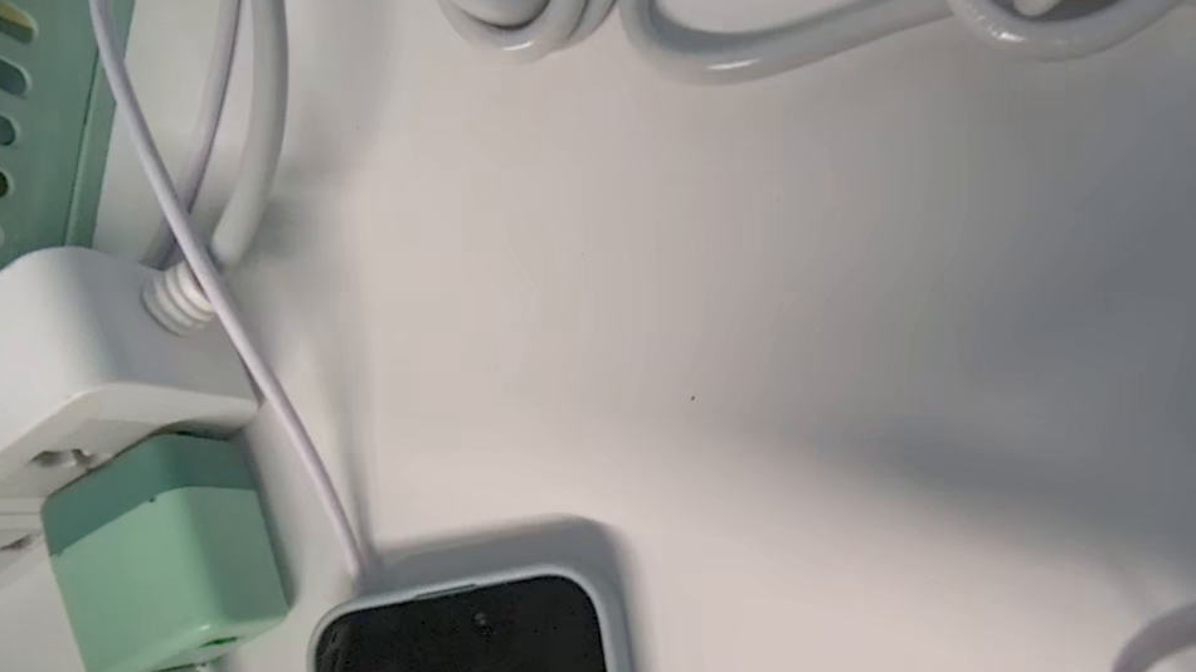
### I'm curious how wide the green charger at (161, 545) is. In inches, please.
Roughly 1.8 in

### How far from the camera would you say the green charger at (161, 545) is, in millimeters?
Roughly 185 mm

